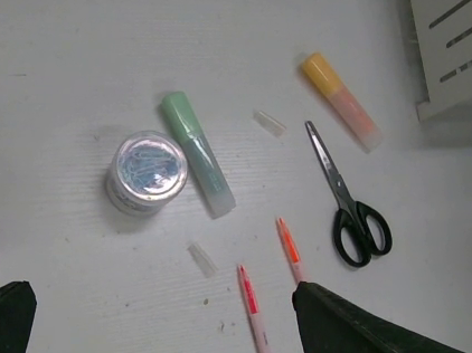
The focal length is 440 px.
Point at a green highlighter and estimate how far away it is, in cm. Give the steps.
Pixel: (179, 113)
Opposite edges: (170, 94), (226, 212)
Size in pixels = sqrt((226 - 170)^2 + (212 - 94)^2) = 131 px
True size ≈ 11.8 cm
Distance from the camera = focal length * true size / size in pixels = 440 * 11.8 / 131 = 39.6 cm
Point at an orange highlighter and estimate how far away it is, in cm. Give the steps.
Pixel: (318, 69)
Opposite edges: (308, 58), (378, 144)
Size in pixels = sqrt((378 - 308)^2 + (144 - 58)^2) = 111 px
True size ≈ 11.7 cm
Distance from the camera = focal length * true size / size in pixels = 440 * 11.7 / 111 = 46.4 cm
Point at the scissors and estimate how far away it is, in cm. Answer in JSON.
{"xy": [352, 215], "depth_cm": 44.3}
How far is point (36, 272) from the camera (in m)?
0.351
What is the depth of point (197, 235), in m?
0.397
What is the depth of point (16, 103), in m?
0.365
